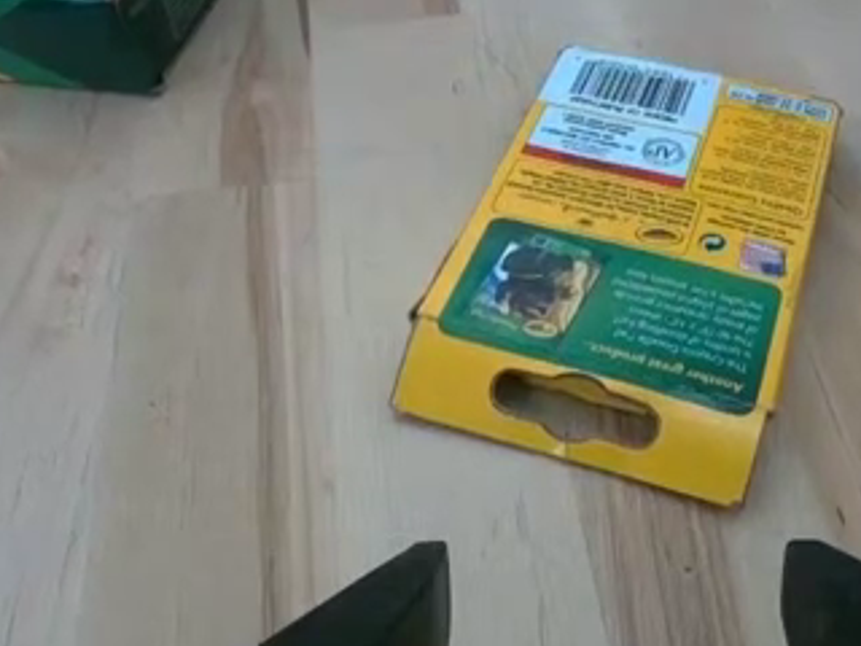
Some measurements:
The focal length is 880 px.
For the narrow yellow crayon box at x=609, y=300, the width is 69 mm.
In camera coordinates, the yellow-and-green crayon box at x=47, y=6 has a depth of 206 mm.
